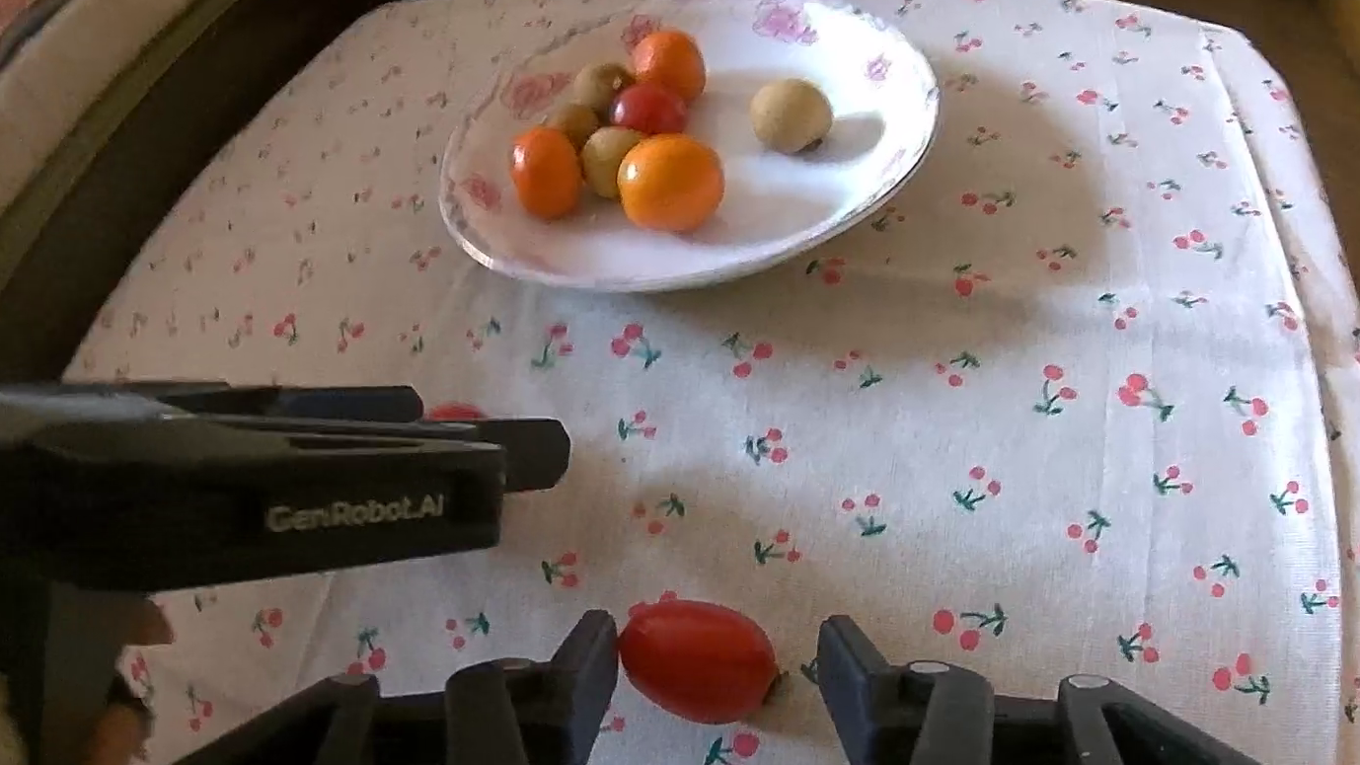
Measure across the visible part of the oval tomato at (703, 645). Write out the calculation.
Physical span: about 2.4 cm
Edges: (672, 714), (722, 605)
Span in pixels = sqrt((722 - 672)^2 + (714 - 605)^2) = 120 px
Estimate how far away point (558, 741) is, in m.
0.092
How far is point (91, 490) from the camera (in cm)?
7.0
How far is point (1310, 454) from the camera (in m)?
0.173
